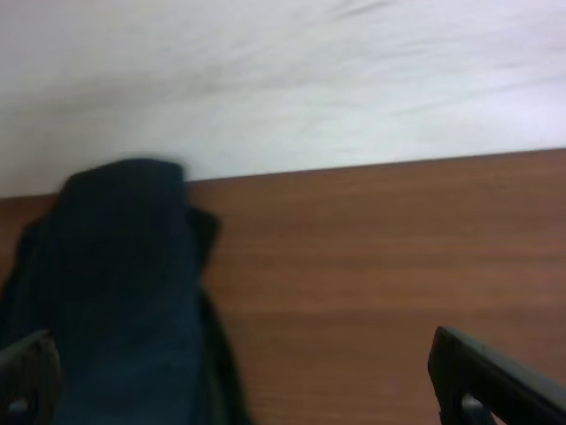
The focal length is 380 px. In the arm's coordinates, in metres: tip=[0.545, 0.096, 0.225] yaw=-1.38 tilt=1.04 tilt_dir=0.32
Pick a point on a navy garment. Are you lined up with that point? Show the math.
Navy garment: at (103, 287)
Spot straight below the gripper: (311, 422)
Error right in the image ≈ -0.164 m
Error up in the image ≈ 0.099 m
Image right, in the arm's axes = (cos(yaw), sin(yaw)) = (cos(-1.38), sin(-1.38)) = (0.190, -0.982)
Image up, in the arm's axes = (-sin(yaw), cos(yaw)) = (0.982, 0.190)
Move = error right × image right + error up × image up = -0.164 × (0.190, -0.982) + 0.099 × (0.982, 0.190) = (0.066, 0.180) m
Target = tip + move = (0.545, 0.096) + (0.066, 0.180) = (0.611, 0.276) m
Distance to move = √(0.066² + 0.180²) = 0.192 m
Lined up (within 0.02 m)? 0.192 ≥ 0.02, so no
